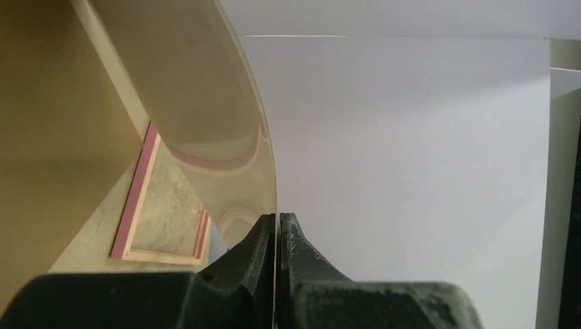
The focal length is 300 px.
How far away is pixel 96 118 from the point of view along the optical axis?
1.389 feet

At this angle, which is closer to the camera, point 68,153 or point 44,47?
point 44,47

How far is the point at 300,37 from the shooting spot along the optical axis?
2.913 feet

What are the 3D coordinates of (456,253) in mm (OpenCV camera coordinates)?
(454, 241, 820)

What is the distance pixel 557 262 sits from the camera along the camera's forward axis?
2020 millimetres

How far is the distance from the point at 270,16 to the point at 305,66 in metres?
0.175

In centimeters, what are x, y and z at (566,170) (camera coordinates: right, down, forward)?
(187.6, 2.0, 200.7)

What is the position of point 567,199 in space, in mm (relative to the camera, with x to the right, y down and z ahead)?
(1882, 223, 2009)

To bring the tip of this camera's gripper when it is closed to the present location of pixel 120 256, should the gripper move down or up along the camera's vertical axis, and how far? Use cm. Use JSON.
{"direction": "down", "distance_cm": 11.8}

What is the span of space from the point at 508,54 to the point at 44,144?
1.042 metres

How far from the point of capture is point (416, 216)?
83.7cm

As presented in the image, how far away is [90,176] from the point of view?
1.386 ft

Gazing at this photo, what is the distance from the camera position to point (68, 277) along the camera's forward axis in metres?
0.034

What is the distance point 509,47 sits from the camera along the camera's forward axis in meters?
0.805

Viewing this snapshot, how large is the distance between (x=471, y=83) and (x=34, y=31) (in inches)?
36.68

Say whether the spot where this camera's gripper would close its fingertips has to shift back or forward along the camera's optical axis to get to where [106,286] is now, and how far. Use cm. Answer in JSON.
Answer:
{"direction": "back", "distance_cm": 11.5}

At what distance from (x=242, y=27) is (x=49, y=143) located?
640 millimetres

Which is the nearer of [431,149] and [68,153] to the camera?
[68,153]

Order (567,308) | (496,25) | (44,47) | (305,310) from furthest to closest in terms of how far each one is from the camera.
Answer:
1. (567,308)
2. (496,25)
3. (44,47)
4. (305,310)

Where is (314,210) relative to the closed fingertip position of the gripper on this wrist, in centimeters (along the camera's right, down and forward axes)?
(6.5, 10.2, 72.9)

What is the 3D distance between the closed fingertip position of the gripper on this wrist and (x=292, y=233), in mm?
39

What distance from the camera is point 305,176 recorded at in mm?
881

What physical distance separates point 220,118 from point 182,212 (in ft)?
2.036

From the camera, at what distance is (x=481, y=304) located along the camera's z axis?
2.655 feet

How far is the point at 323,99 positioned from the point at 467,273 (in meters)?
0.643

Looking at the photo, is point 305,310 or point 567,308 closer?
point 305,310

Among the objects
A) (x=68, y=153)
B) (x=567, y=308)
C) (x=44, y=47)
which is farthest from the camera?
(x=567, y=308)
